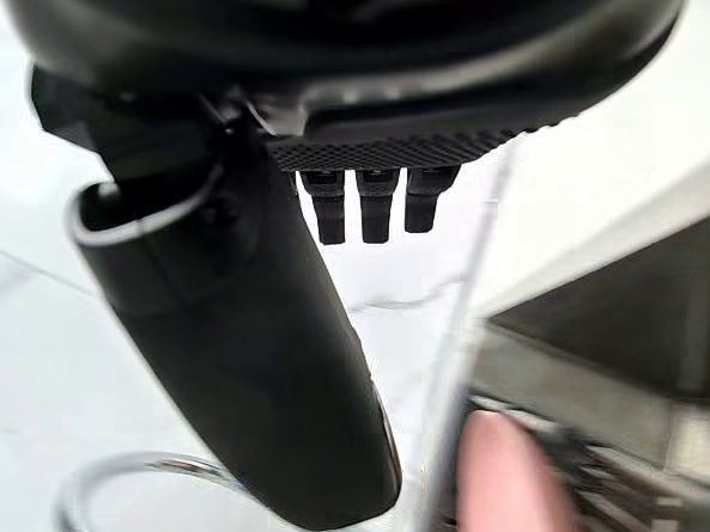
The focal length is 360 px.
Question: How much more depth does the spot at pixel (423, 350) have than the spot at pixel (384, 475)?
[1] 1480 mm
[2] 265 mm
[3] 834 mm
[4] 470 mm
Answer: 4

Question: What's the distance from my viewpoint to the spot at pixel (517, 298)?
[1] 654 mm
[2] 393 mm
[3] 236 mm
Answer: 3

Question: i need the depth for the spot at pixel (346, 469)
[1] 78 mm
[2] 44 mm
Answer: 1

